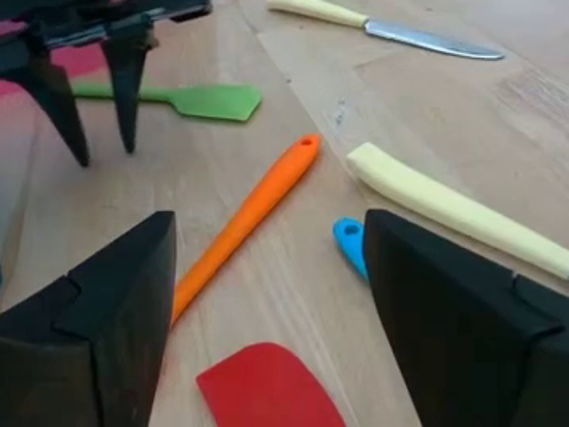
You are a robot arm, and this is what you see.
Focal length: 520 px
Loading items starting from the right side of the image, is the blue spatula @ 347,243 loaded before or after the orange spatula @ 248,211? before
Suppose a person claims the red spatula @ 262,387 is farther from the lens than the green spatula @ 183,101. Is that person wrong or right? wrong
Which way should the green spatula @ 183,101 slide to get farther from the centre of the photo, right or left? left
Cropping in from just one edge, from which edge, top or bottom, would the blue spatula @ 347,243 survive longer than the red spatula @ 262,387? bottom
